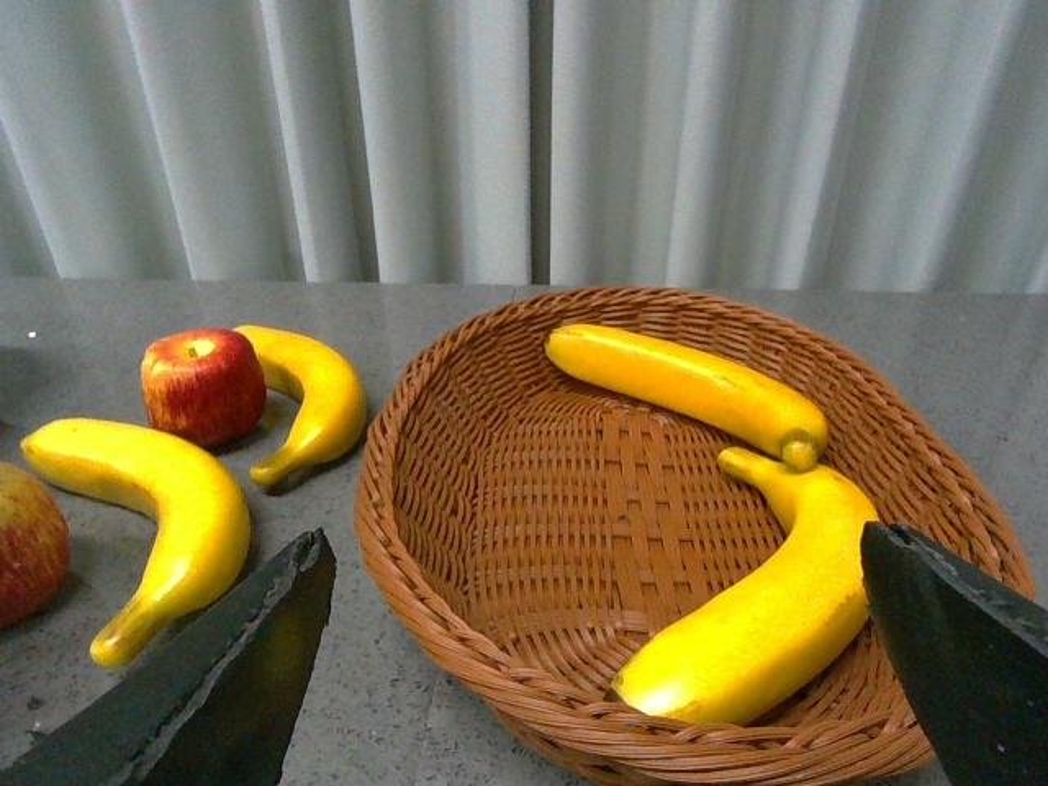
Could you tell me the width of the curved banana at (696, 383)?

3.6 centimeters

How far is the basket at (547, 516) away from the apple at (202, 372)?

21.2 centimeters

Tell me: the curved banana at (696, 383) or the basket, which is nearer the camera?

the basket

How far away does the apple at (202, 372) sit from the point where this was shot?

36.8 centimeters

